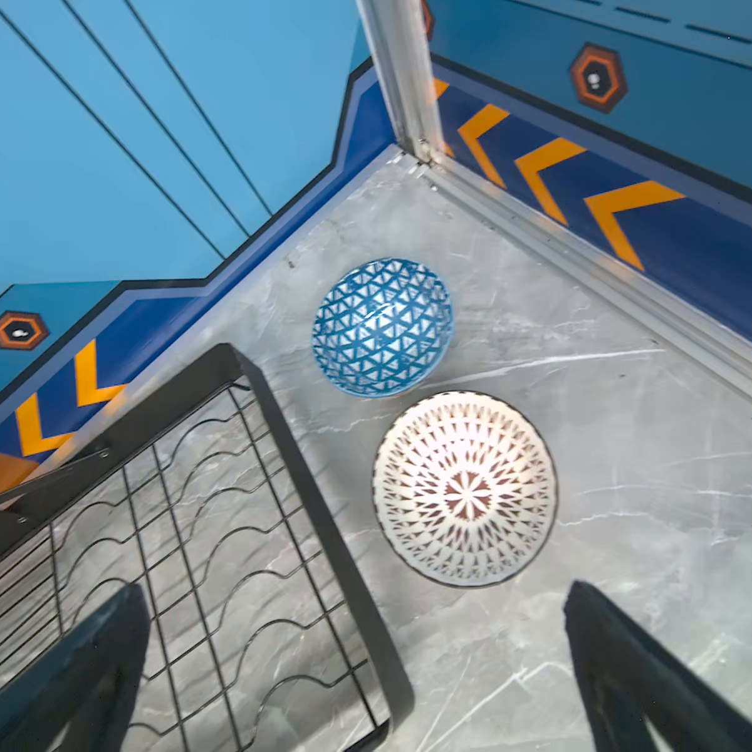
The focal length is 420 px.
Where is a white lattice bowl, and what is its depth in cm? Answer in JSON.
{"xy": [464, 465], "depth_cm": 31.3}
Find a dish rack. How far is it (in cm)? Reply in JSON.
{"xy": [196, 515], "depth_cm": 37.2}
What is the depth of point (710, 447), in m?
0.28
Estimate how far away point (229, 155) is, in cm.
42.4
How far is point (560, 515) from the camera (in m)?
0.29
